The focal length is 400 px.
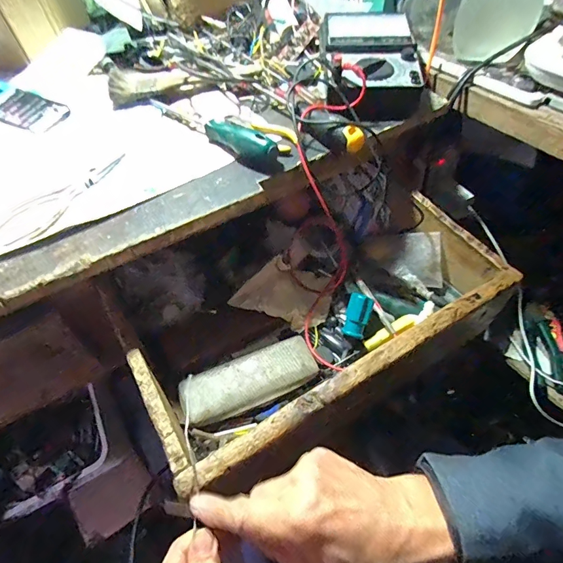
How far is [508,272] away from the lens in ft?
1.41

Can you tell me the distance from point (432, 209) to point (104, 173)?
377 mm

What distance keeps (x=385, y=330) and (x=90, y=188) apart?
0.36m

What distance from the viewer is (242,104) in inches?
19.34

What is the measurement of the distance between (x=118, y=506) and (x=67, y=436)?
0.17m

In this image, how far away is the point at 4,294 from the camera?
0.33m

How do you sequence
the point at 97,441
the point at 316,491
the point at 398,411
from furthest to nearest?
the point at 398,411
the point at 97,441
the point at 316,491

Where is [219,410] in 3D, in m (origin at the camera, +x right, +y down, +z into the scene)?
(-0.064, 0.135, 0.418)

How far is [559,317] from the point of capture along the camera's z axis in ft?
2.28

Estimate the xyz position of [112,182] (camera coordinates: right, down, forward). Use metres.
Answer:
(-0.174, -0.102, 0.414)

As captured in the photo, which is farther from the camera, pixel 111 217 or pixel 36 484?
pixel 36 484

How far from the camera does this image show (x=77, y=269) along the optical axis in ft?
1.14

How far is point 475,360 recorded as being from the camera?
0.82m

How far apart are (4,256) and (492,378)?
83.9cm

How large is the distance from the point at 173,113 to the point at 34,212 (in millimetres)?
200

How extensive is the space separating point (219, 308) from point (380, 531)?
11.45 inches

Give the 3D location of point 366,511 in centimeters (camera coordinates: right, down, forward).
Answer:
(5.8, 15.8, 27.5)

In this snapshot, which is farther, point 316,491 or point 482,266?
point 482,266

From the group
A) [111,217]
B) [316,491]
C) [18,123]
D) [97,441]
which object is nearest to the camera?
[316,491]

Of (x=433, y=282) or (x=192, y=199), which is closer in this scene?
(x=192, y=199)

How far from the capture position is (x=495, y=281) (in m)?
0.42

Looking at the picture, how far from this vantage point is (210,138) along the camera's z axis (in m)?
0.45

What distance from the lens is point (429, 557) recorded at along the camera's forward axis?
0.27 metres
